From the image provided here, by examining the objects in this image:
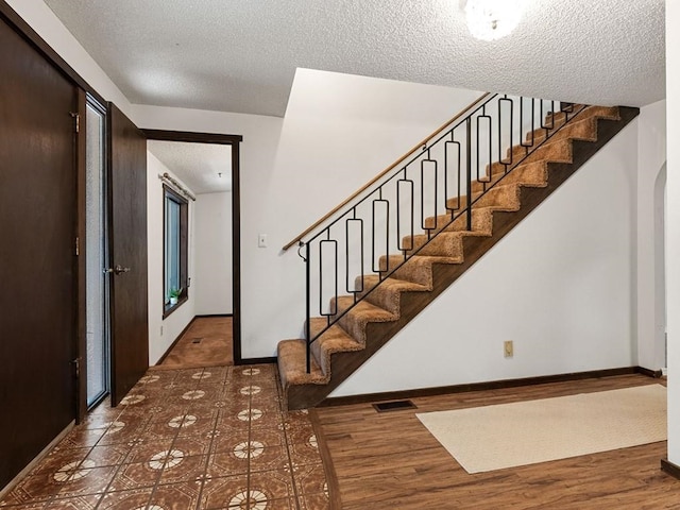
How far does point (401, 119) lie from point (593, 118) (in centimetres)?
161

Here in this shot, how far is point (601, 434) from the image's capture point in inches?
81.3

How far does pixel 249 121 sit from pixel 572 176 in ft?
9.03

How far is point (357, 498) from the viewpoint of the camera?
153 centimetres

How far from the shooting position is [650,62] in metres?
2.24

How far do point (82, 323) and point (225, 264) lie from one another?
416 centimetres

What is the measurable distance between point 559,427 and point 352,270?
6.66 ft

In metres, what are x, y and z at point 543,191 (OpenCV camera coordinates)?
(1.59, -0.49, 2.85)

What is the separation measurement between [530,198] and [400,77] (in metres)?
1.36

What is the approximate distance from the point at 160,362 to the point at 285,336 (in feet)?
4.12

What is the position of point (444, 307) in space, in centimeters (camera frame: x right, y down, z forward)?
(76, 38, 264)

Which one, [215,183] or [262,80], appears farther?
[215,183]

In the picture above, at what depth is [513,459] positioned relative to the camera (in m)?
1.82

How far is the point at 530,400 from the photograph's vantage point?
8.39ft

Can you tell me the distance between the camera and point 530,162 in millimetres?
3320

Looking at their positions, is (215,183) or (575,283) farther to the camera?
(215,183)

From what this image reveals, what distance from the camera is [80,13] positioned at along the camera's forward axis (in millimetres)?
1867

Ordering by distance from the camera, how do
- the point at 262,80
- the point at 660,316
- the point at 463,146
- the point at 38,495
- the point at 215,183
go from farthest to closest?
the point at 215,183 > the point at 463,146 > the point at 660,316 > the point at 262,80 > the point at 38,495

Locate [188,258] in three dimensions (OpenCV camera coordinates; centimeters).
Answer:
(-232, 6, 560)

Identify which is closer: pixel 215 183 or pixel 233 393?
pixel 233 393

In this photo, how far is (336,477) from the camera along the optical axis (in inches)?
65.9

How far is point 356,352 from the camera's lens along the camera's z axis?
2.48 metres

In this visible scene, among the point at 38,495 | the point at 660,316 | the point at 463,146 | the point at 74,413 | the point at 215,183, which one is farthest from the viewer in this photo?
the point at 215,183
